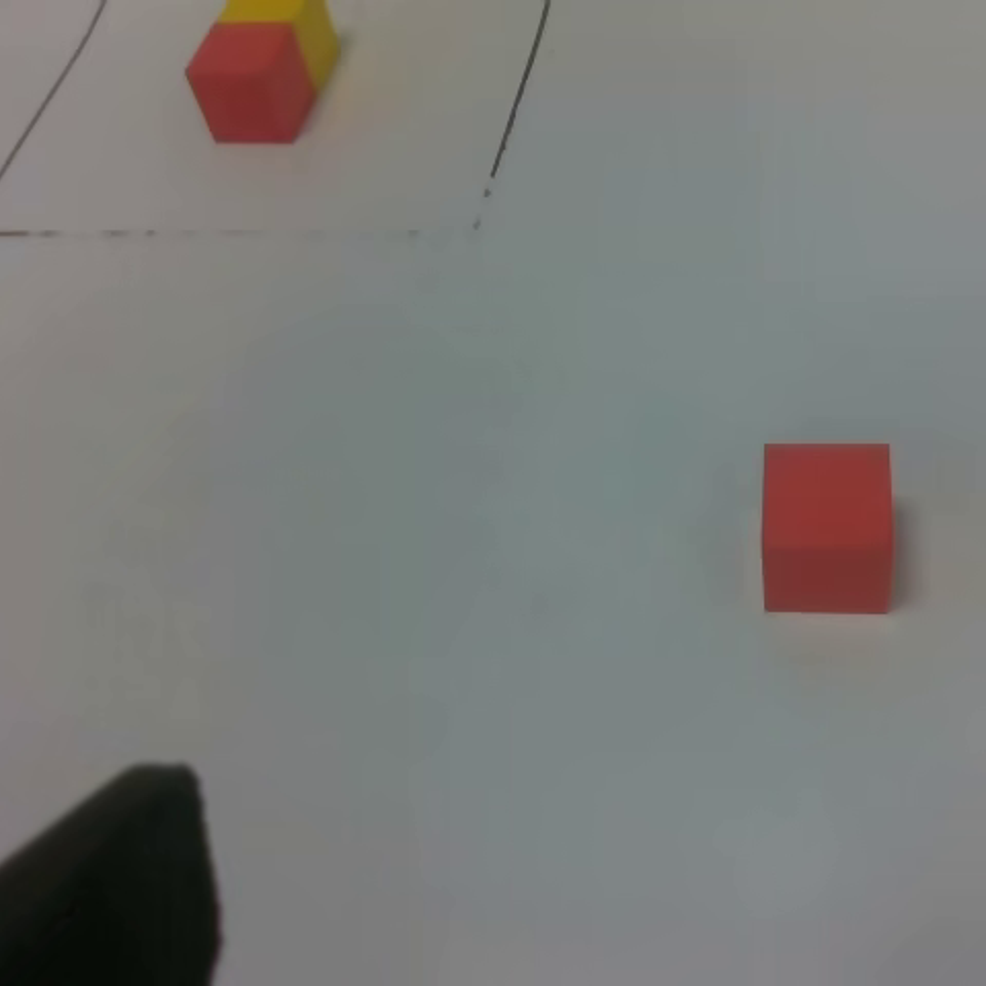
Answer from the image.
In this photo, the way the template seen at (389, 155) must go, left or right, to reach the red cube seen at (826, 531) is right.
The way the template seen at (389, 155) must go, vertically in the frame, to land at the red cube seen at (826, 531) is down.
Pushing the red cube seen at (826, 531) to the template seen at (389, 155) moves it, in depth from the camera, farther
